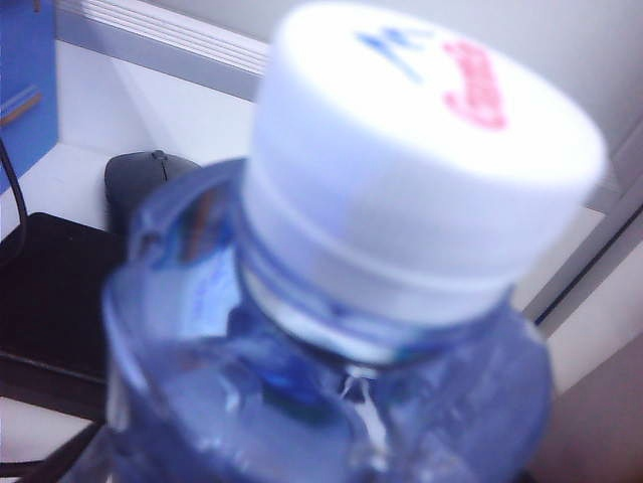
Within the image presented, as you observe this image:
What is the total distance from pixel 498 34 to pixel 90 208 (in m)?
0.261

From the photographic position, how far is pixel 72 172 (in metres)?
0.288

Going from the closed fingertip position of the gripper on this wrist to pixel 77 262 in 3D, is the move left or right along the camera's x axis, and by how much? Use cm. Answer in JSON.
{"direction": "left", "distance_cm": 10.5}

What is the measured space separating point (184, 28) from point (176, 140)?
72mm

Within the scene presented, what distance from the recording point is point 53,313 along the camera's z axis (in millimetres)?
187

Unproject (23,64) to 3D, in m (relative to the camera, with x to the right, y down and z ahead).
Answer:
(-0.164, -0.094, 0.247)

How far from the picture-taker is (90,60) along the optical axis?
0.908 ft

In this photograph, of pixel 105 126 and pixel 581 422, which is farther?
pixel 105 126

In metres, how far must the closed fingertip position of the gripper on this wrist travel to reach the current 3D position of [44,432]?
0.136

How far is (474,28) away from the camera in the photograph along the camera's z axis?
27.1 centimetres

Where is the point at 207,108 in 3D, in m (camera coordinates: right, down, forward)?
(-0.077, -0.085, 0.294)

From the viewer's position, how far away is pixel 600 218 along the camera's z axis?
333mm

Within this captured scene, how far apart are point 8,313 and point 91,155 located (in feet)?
0.515

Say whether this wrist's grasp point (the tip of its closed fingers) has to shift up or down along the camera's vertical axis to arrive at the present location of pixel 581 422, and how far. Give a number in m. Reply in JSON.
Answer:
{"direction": "down", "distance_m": 0.058}

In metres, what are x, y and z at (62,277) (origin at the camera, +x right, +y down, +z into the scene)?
(-0.115, 0.016, 0.201)

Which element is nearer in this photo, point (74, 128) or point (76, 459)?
point (76, 459)

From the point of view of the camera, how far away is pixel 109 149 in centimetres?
31.2

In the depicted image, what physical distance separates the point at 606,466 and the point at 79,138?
14.09 inches

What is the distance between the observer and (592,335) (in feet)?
1.152

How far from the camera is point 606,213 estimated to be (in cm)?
33.0

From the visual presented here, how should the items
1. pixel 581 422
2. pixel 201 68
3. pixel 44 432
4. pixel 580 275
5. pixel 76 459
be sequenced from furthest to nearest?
pixel 580 275 > pixel 201 68 > pixel 581 422 > pixel 44 432 > pixel 76 459

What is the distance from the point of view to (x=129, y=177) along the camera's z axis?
0.276m

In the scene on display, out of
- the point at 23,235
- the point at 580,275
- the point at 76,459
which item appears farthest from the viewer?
the point at 580,275

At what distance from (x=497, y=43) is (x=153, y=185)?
0.734 ft

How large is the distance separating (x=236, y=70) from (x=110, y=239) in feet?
0.411

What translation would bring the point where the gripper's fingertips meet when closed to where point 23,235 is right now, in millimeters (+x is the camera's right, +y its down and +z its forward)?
(-130, -39, 114)

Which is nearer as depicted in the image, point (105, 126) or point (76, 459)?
point (76, 459)
